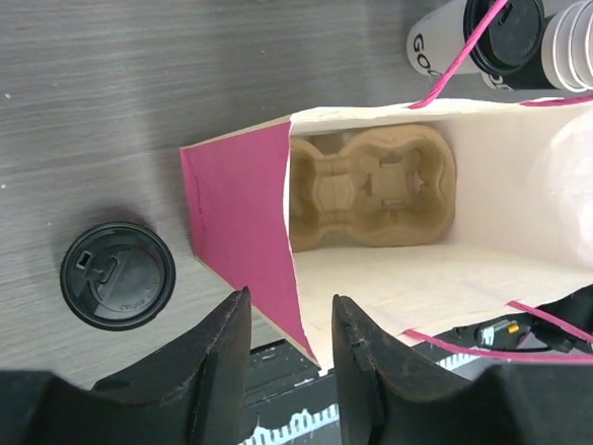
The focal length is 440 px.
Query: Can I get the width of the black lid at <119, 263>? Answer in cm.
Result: Approximately 9 cm.
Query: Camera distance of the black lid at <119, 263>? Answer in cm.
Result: Roughly 38 cm from the viewpoint.
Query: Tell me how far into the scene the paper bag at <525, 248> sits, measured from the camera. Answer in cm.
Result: 32 cm, roughly.
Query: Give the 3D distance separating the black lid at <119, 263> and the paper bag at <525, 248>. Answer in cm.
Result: I get 33 cm.
